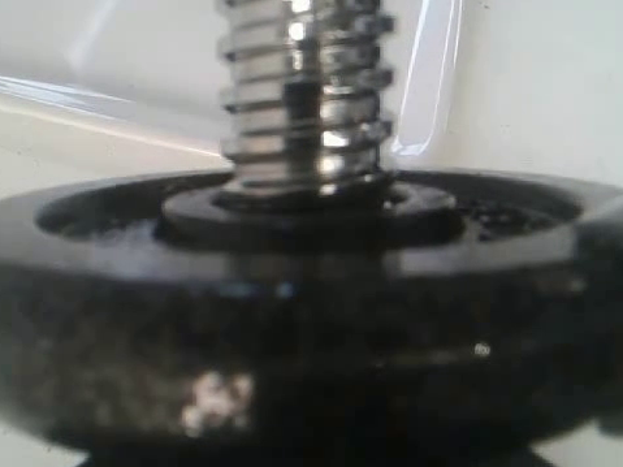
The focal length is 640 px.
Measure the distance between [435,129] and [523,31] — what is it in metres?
0.06

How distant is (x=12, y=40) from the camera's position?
263mm

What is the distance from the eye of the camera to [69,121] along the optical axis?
0.25 metres

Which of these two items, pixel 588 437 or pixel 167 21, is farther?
pixel 167 21

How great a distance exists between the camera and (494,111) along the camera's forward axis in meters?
0.26

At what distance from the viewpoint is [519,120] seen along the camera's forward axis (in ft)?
0.84

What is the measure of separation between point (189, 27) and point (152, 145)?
0.192ft

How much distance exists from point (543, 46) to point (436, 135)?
6.5cm

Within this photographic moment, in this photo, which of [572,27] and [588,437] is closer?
[588,437]

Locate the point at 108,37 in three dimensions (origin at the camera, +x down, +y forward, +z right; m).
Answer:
(-0.083, 0.265, -0.086)

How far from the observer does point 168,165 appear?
0.24m

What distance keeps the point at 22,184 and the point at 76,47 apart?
64 mm

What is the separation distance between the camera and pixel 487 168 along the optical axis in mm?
249

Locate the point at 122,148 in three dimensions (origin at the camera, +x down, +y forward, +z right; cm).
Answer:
(-3.3, 24.5, -7.3)

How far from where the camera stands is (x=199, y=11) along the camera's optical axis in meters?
0.27

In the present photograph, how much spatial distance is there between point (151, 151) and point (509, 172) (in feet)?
0.45

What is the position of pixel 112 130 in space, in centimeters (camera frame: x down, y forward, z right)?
(-4.0, 24.8, -7.8)

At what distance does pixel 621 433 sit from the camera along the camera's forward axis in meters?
0.21

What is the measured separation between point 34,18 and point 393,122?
0.521ft

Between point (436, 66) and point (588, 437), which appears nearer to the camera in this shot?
point (588, 437)

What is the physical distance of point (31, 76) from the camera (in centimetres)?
25.7
